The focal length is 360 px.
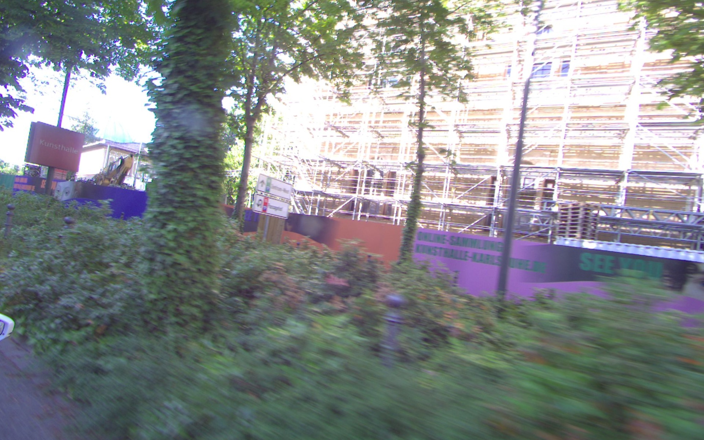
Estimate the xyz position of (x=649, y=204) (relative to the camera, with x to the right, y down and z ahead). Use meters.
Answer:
(13.71, -1.14, 16.77)

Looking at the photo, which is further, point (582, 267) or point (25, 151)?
point (25, 151)

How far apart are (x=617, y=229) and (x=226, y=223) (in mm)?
19415

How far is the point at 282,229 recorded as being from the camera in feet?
40.0

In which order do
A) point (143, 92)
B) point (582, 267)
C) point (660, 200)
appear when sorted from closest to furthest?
point (143, 92), point (582, 267), point (660, 200)

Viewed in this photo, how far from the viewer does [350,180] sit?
79.6ft

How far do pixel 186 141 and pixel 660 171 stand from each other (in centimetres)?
1803

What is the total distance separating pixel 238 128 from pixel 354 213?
33.9ft

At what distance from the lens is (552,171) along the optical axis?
16.8 meters

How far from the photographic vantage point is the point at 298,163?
2481cm

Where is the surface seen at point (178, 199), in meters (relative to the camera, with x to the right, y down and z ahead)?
(-1.62, -0.27, 3.34)

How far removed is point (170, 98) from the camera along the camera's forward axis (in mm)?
3446

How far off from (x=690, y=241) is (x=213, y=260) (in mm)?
18394

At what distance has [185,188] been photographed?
11.1 feet

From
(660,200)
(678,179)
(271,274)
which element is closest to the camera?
(271,274)

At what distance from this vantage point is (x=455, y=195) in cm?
2081

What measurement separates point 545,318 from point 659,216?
1507 centimetres

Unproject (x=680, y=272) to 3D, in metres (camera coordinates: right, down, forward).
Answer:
(6.19, 0.79, 6.85)

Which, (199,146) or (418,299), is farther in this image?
(418,299)

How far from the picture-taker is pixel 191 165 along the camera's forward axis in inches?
134

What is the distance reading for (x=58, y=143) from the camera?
512 inches

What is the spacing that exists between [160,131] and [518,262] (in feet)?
25.0

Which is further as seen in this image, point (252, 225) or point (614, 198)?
point (614, 198)
